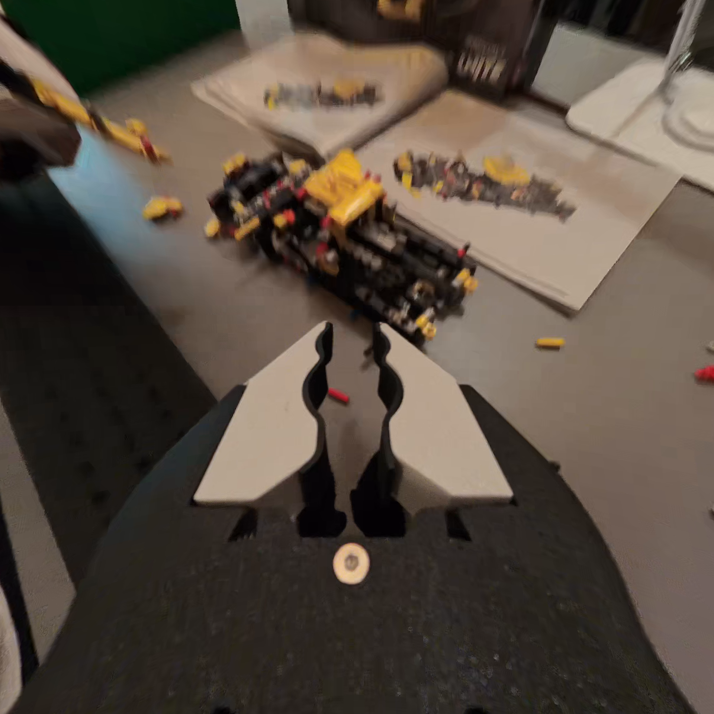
Question: Estimate how far from the lens the surface at [577, 462] is. Round it. Spell it out.
Answer: Seven inches.

Question: Estimate how far from the lens the surface at [505, 298] is. Round it. Spell it out.
Answer: Nine inches.

Question: Estimate how far from the lens the surface at [674, 55] is. Round it. Spell it out.
Answer: Eleven inches.

Question: Estimate how far from the lens the surface at [478, 481] is. Round it. Spell it out.
Answer: Three inches.

Question: Estimate how far from the lens the surface at [526, 245] is. Round it. Spell it out.
Answer: Ten inches.

Question: Estimate how far from the lens the surface at [563, 310] is. Round it. Spell it out.
Answer: Nine inches.

